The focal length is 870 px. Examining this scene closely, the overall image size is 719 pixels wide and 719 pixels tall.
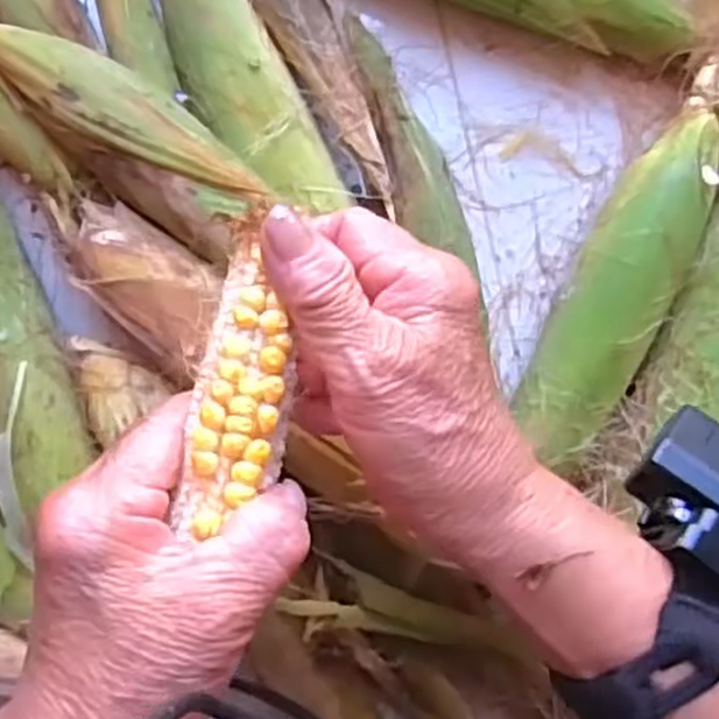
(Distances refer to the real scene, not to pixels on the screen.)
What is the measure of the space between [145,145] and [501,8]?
0.20 m

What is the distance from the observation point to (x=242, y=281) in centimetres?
27.2

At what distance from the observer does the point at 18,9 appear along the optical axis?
38.9 centimetres

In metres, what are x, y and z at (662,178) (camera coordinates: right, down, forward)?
(0.149, -0.090, 0.426)

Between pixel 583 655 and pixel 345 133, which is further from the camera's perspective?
pixel 345 133

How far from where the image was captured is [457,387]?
10.07 inches

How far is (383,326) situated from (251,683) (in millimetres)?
235

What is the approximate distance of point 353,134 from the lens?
39.4cm

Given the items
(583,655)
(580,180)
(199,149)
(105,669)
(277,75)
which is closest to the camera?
(105,669)

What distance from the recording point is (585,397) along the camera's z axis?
421mm

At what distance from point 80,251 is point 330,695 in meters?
0.23

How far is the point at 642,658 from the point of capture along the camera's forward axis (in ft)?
0.82

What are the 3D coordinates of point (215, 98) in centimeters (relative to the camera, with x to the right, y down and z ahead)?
(-6.7, -12.1, 39.3)

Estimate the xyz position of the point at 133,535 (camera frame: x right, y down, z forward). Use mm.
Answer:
(-62, 48, 241)

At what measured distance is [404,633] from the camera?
0.40m

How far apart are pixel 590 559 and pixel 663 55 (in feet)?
1.00

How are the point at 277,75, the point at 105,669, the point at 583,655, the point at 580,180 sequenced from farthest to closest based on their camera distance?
the point at 580,180, the point at 277,75, the point at 583,655, the point at 105,669

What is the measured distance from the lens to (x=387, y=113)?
0.42 m

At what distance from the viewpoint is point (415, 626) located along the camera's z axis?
1.295 ft

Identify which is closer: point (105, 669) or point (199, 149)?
point (105, 669)

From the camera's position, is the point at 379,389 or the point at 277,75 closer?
the point at 379,389

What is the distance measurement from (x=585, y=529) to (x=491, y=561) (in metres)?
0.03

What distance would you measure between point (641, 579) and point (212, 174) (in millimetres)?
225
